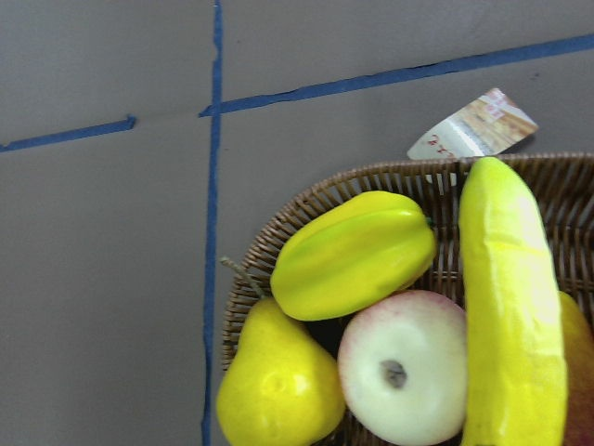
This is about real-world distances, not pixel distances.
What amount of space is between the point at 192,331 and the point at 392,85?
247 millimetres

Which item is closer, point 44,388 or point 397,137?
point 397,137

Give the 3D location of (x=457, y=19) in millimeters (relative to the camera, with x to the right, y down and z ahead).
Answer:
(113, -143, 304)

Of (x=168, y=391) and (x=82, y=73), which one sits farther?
(x=82, y=73)

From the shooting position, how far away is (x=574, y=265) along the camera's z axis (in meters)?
0.25

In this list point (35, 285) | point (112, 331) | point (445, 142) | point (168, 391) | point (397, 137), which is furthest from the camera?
point (35, 285)

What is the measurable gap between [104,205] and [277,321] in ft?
0.76

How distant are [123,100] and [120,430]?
297mm

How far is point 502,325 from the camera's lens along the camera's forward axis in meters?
0.18

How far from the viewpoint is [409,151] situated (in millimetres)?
303

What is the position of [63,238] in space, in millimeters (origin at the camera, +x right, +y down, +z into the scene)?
(-227, 16, 416)

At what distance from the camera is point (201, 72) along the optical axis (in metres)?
0.38

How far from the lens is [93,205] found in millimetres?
407

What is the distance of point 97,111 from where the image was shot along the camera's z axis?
42.1 cm

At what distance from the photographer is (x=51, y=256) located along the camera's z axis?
1.374 ft

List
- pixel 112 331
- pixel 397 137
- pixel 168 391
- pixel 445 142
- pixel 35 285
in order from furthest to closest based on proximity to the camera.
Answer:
pixel 35 285
pixel 112 331
pixel 168 391
pixel 397 137
pixel 445 142

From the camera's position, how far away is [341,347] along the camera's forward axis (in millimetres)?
235

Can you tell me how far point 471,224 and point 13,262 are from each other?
44.2 centimetres

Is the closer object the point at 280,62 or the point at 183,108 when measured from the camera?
the point at 280,62

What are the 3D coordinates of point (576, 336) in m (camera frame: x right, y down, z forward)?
(0.136, 0.056, 0.209)

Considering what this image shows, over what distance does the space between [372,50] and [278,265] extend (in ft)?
0.60

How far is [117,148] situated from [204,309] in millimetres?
179

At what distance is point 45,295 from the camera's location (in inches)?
16.34
